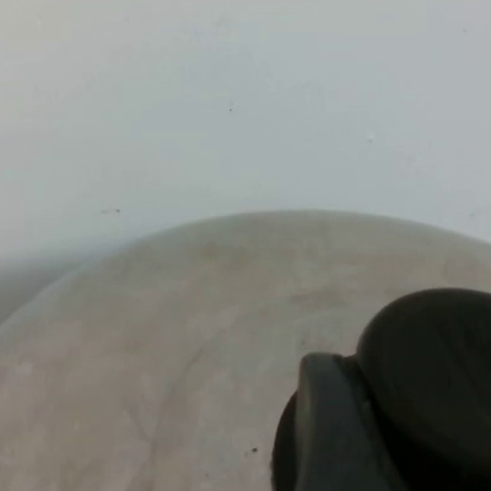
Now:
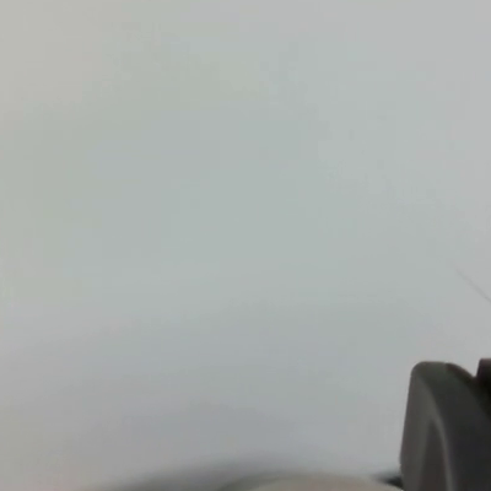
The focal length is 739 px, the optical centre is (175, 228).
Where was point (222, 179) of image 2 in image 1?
out of view
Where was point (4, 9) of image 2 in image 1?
out of view
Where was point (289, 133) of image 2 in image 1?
out of view
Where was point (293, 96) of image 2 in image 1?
out of view
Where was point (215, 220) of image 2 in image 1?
out of view
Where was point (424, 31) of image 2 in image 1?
out of view
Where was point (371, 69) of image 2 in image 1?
out of view
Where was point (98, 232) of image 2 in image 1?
out of view
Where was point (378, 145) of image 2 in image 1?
out of view
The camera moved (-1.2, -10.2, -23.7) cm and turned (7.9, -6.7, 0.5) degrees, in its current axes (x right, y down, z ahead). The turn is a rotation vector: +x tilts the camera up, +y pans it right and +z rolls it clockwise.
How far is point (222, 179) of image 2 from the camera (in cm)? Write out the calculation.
Same point in image 1: out of view, so can't triangulate
Estimated depth ≈ 44.9 cm
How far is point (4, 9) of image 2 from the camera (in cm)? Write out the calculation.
Same point in image 1: out of view, so can't triangulate
Estimated depth ≈ 35.4 cm
